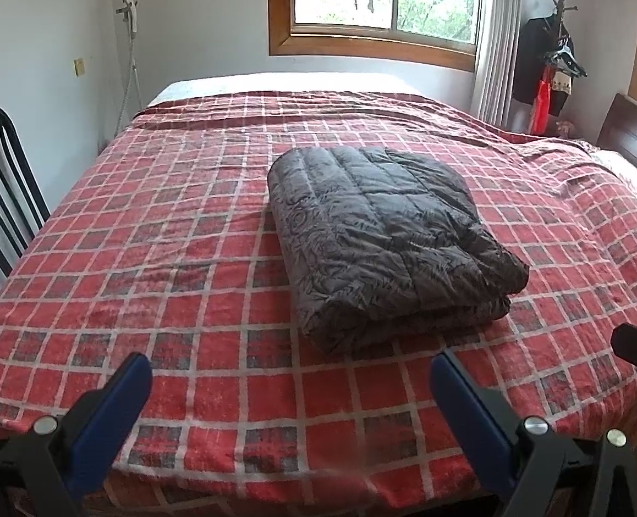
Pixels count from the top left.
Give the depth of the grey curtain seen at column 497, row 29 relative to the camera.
~164.0 cm
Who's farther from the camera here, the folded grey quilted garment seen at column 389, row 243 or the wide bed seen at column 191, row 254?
the wide bed
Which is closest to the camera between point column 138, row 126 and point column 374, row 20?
point column 138, row 126
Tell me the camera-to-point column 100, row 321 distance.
~32.0 cm
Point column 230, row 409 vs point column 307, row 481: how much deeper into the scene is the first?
~4.8 cm
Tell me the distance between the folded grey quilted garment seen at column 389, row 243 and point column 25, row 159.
~124.1 cm
